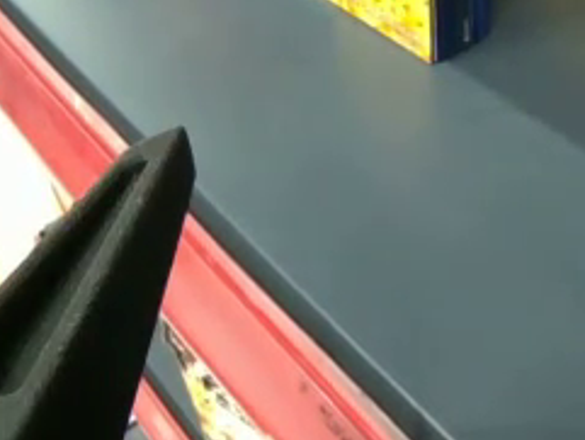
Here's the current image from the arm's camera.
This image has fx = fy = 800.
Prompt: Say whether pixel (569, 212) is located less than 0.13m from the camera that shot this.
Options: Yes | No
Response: No

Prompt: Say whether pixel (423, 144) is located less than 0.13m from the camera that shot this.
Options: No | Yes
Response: No

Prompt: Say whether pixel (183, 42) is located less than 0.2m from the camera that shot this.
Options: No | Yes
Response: No

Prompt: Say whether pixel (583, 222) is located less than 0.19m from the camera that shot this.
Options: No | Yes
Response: No

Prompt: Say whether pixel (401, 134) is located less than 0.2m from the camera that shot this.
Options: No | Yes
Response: No

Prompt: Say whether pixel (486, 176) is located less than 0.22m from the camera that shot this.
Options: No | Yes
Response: No

